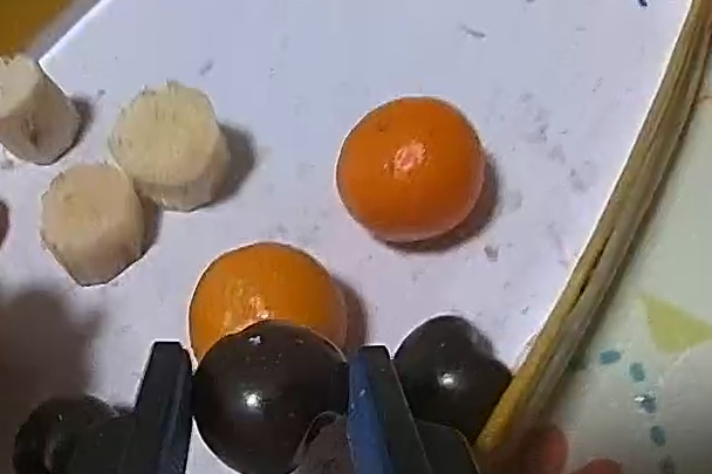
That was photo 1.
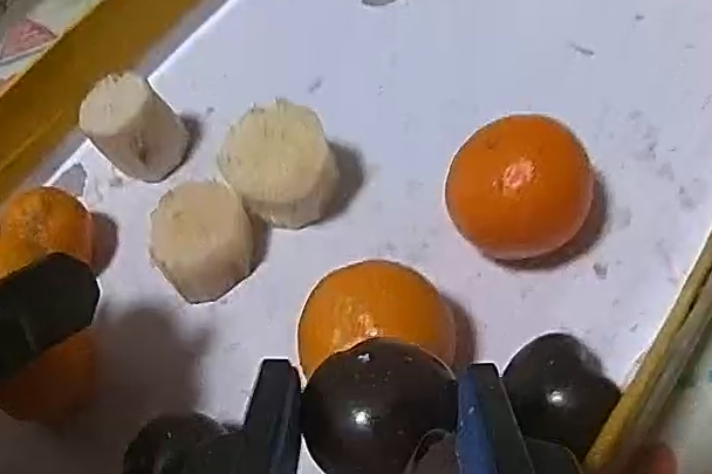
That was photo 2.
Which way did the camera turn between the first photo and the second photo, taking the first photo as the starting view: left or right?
Left
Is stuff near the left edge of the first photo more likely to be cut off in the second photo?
No
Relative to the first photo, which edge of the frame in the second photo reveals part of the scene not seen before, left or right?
Left
